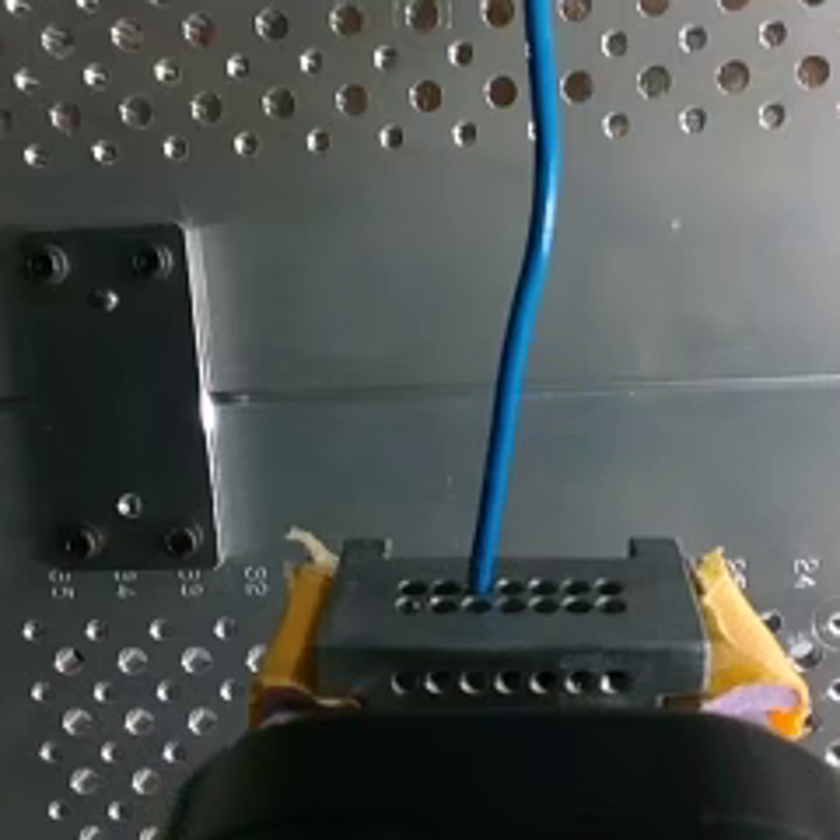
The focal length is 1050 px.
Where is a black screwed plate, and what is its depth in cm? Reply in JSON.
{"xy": [117, 397], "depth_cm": 30.2}
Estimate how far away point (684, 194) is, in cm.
28.0
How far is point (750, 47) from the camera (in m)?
0.272
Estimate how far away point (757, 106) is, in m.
0.274
